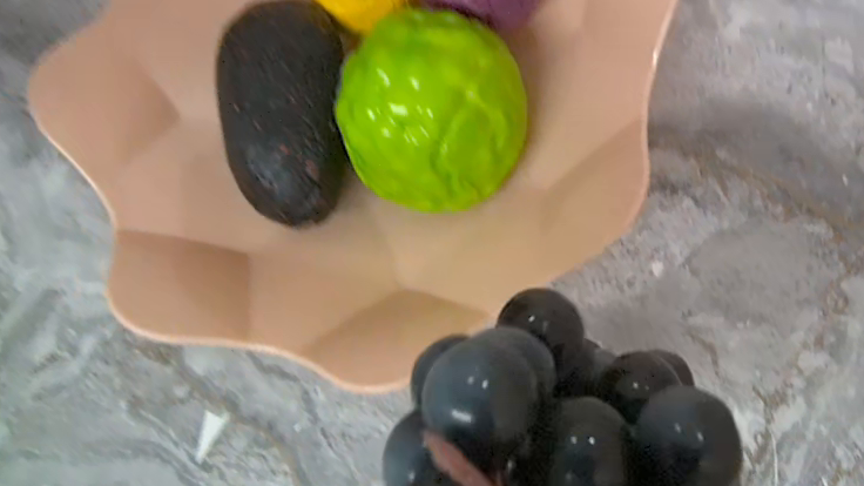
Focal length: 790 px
> For someone facing the camera, would it be right to tell them the bumpy lime-green ball at (427, 88) is on their right compared to the avocado at (278, 44)?
no
> Which way should I push the bumpy lime-green ball at (427, 88) to get it closer to the avocado at (278, 44): left or right, from the camera's view?
left
